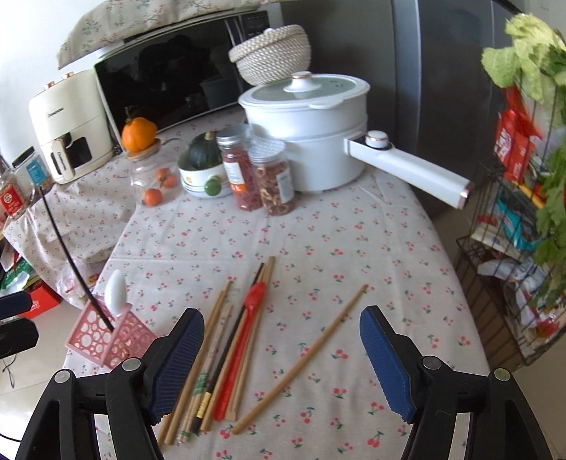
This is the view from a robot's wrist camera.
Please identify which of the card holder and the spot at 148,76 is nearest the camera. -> no card holder visible
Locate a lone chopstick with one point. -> 306,360
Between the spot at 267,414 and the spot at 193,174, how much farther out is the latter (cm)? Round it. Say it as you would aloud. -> twenty-three centimetres
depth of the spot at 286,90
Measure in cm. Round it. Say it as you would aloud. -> forty-one centimetres
